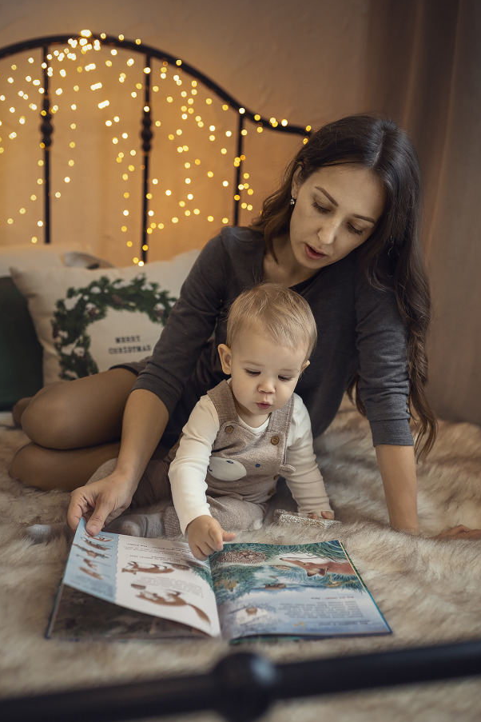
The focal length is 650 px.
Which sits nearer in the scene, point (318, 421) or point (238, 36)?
point (318, 421)

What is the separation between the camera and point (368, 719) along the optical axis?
64 centimetres

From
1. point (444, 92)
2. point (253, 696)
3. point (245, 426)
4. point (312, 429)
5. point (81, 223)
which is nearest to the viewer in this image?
point (253, 696)

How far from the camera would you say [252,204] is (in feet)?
7.16

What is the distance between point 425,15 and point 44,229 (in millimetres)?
1214

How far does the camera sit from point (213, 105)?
2058 millimetres

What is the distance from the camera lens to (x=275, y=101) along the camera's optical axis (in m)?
2.12

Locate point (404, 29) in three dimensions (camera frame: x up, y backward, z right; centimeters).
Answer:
(93, -188, 46)

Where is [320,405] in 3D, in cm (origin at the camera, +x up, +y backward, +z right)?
(-9, -129, 16)

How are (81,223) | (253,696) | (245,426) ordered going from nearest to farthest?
(253,696)
(245,426)
(81,223)

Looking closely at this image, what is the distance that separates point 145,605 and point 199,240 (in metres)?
1.57

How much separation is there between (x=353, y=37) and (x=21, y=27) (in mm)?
1010

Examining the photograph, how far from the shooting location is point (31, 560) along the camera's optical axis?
2.94 feet

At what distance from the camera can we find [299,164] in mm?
1179

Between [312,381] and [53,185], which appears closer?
[312,381]

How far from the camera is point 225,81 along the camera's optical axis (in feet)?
6.81

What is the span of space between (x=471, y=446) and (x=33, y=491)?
3.02 feet

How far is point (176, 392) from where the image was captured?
121cm

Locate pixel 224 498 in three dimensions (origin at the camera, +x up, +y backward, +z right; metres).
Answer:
(-0.23, -1.11, -0.03)

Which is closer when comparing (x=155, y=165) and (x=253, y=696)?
(x=253, y=696)

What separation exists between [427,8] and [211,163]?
748 millimetres

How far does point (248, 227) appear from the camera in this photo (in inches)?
52.4

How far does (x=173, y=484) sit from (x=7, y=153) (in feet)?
4.40
